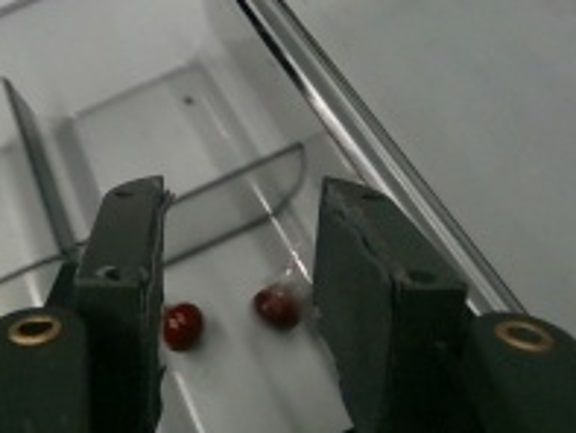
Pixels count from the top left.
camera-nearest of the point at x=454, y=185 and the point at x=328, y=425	the point at x=328, y=425
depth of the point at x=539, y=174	17 cm
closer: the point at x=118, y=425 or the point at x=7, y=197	the point at x=118, y=425
